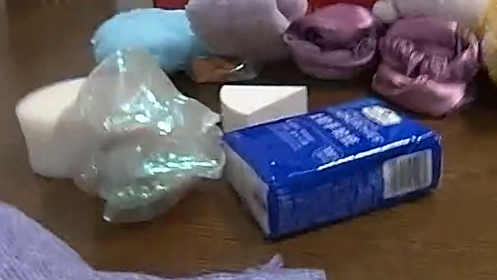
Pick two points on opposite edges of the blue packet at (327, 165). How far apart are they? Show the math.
Actual size ≈ 8.0 cm
Edge pixels: (234, 190), (439, 136)
Apparent size = √((439 - 234)² + (190 - 136)²) = 212 px
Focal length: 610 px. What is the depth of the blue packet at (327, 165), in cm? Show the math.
Distance = focal length × actual size / apparent size = 610 × 8.0 / 212 = 23.0 cm
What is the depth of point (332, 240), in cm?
21.2
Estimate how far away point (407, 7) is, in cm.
31.8
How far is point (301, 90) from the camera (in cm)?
29.2
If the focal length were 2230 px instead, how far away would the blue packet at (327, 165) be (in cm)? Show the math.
Distance = focal length × actual size / apparent size = 2230 × 8.0 / 212 = 84.2 cm
